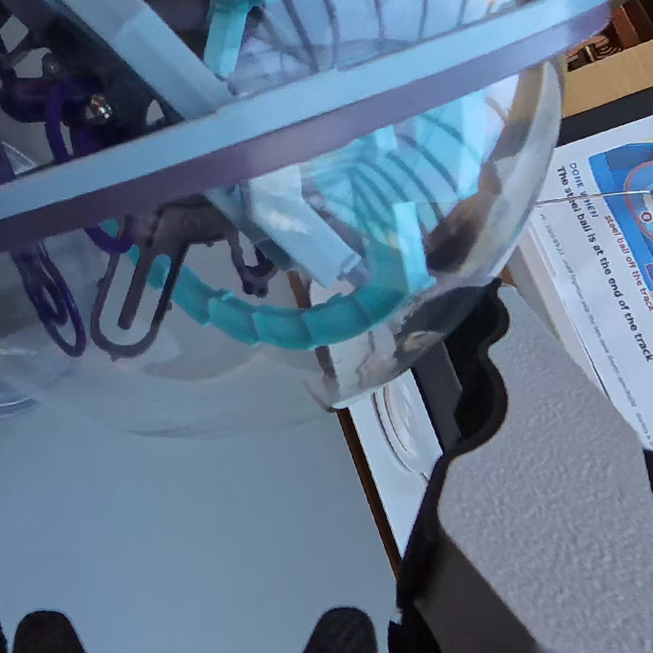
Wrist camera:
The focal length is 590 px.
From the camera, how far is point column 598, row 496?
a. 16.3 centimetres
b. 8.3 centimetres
b

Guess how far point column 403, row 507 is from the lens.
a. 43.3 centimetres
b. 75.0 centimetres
a

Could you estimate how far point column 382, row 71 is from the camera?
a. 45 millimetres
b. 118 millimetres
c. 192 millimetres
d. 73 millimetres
d

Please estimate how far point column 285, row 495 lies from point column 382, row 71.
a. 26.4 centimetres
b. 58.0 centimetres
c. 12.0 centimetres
a

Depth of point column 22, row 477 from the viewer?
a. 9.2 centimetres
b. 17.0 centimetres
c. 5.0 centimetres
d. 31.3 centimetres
b

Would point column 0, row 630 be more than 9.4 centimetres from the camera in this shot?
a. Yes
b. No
a

